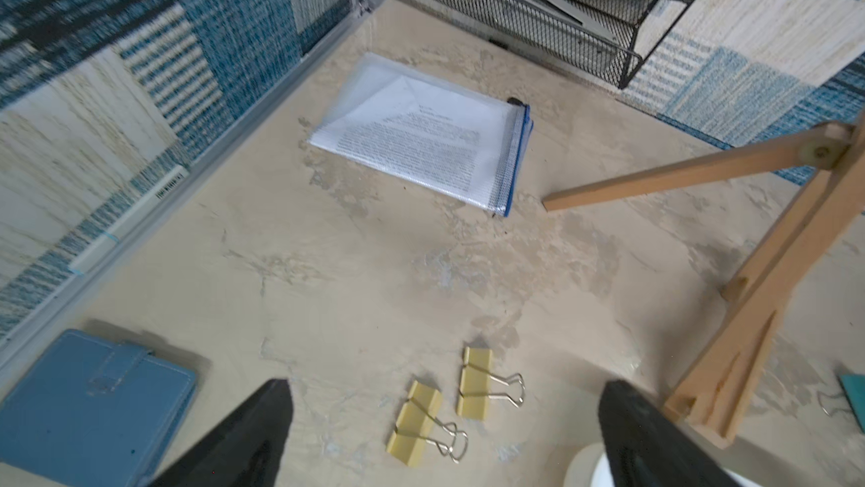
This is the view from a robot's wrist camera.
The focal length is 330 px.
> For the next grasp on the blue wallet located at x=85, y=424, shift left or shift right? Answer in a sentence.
Relative to my fingers, the blue wallet located at x=85, y=424 is on my left.
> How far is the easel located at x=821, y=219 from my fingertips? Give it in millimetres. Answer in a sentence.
The gap between the jaw tips and the easel located at x=821, y=219 is about 204 mm.
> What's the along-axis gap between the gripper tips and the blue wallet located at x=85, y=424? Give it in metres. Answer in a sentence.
The approach depth from the fingertips to the blue wallet located at x=85, y=424 is about 0.073 m.
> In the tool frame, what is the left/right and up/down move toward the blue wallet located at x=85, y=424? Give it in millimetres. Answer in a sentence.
The sideways and vertical offset from the gripper's axis to the blue wallet located at x=85, y=424 is 241 mm to the left and 133 mm down.
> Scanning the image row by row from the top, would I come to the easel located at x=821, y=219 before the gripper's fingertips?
Yes.
